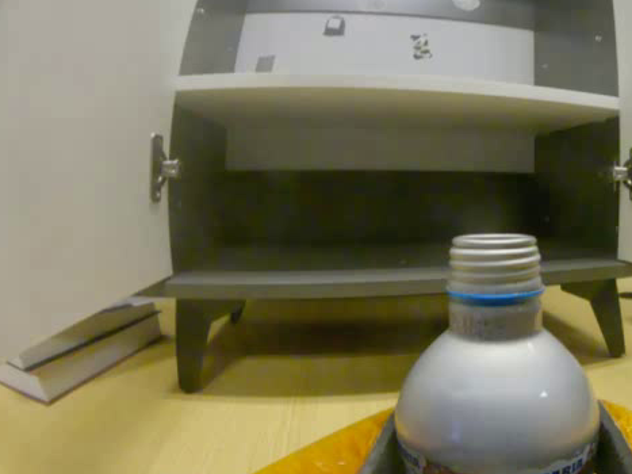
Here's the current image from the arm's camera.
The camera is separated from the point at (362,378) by 43.9 cm.
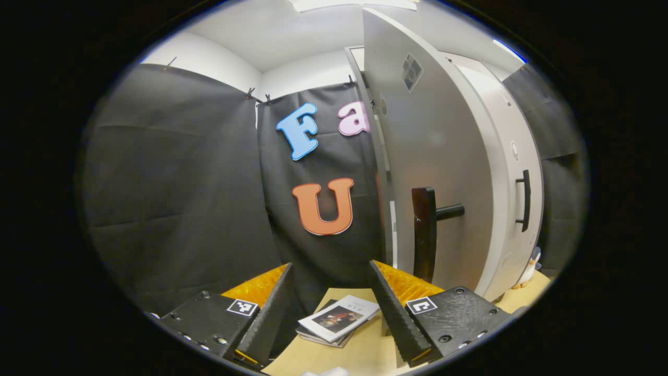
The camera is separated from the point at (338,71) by 109.2 cm.
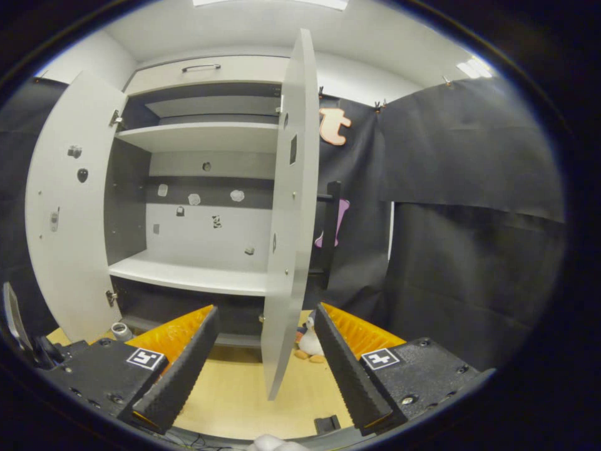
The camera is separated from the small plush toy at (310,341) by 57.0 cm.
